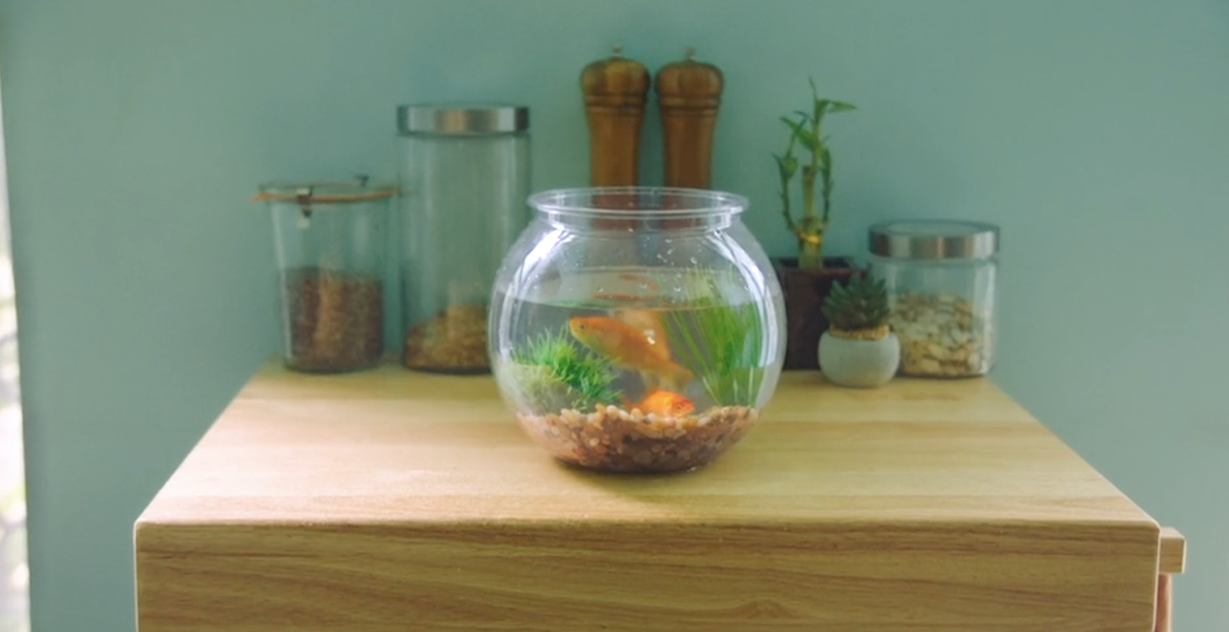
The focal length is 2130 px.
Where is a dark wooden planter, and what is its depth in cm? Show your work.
Location: (808, 305)
Edge pixels: (793, 369), (825, 257)
Apparent size = √((825 − 793)² + (369 − 257)²) = 116 px
Real size ≈ 9.3 cm
Depth = focal length × real size ÷ apparent size = 2130 × 9.3 ÷ 116 = 170.8 cm
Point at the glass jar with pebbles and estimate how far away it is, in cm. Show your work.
Location: (456, 225)
Edge pixels: (439, 370), (471, 104)
Apparent size = √((471 − 439)² + (370 − 104)²) = 268 px
Real size ≈ 21.4 cm
Depth = focal length × real size ÷ apparent size = 2130 × 21.4 ÷ 268 = 170.1 cm
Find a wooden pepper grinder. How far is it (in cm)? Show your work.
Location: (688, 120)
Edge pixels: (687, 186), (690, 48)
Apparent size = √((690 − 687)² + (186 − 48)²) = 138 px
Real size ≈ 10.9 cm
Depth = focal length × real size ÷ apparent size = 2130 × 10.9 ÷ 138 = 168.2 cm
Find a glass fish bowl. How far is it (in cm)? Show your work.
Location: (636, 327)
Edge pixels: (491, 308), (783, 349)
Apparent size = √((783 − 491)² + (349 − 308)²) = 295 px
Real size ≈ 20.3 cm
Depth = focal length × real size ÷ apparent size = 2130 × 20.3 ÷ 295 = 146.6 cm
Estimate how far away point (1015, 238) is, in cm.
176.8
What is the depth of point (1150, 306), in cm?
178.0
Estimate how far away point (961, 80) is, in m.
1.742
